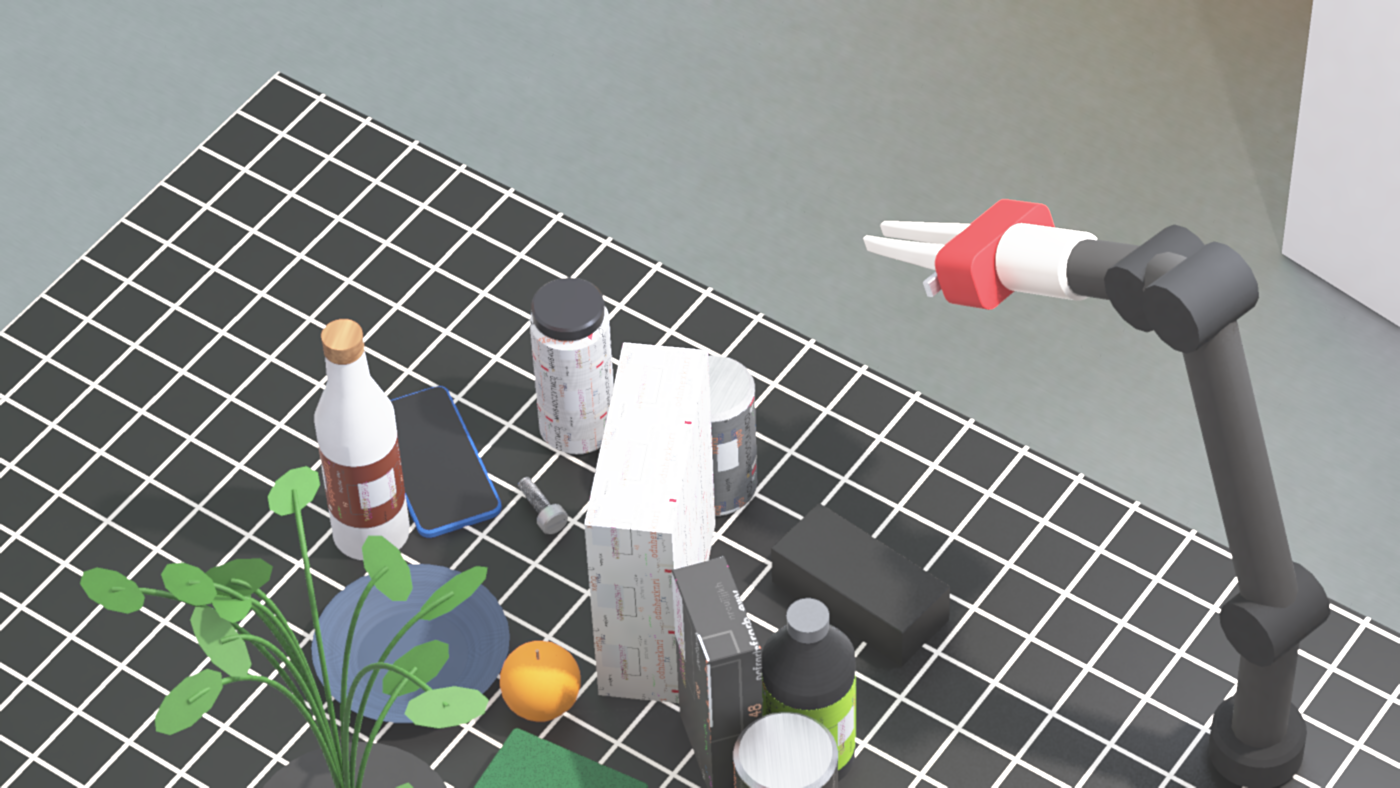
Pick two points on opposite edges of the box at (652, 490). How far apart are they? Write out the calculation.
Real size ~ 26.6 cm
Opposite edges: (631, 697), (668, 347)
Size in pixels = sqrt((668 - 631)**2 + (697 - 347)**2) = 352 px
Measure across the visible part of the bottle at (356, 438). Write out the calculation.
Real size ~ 5.8 cm
Opposite edges: (318, 444), (396, 433)
Size in pixels = sqrt((396 - 318)**2 + (444 - 433)**2) = 79 px
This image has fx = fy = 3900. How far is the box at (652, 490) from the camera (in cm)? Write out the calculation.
Depth = focal length * real size / size in pixels = 3900 * 26.6 / 352 = 294.7 cm
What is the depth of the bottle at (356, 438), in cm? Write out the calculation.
Depth = focal length * real size / size in pixels = 3900 * 5.8 / 79 = 286.3 cm
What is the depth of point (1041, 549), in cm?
301.1
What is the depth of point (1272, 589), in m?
2.716
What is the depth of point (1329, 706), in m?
2.907
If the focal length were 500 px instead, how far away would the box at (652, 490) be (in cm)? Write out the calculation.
Depth = focal length * real size / size in pixels = 500 * 26.6 / 352 = 37.8 cm
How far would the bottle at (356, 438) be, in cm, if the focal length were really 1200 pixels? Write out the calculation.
Depth = focal length * real size / size in pixels = 1200 * 5.8 / 79 = 88.1 cm
